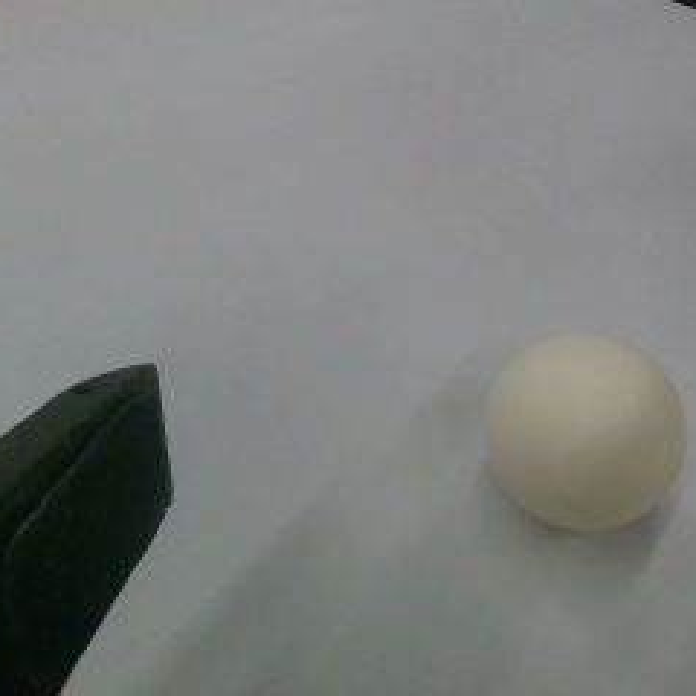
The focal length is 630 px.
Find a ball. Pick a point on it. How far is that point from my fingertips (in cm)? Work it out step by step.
Where the fingertips would meet: pixel (451, 390), depth ≈ 11.4 cm
Ball: pixel (587, 421), depth ≈ 11.5 cm
Forward = object depth - fingertip depth = 11.5 - 11.4 = 0.1 cm
Right of the fingertips ≈ 2.5 cm
Down from the fingertips ≈ 0.6 cm
Straight-line distance = √(forward² + right² + down²) = √(0.1² + 2.5² + 0.6²) = 2.6 cm
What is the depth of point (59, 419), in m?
0.07
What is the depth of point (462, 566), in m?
0.13
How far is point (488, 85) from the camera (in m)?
0.28
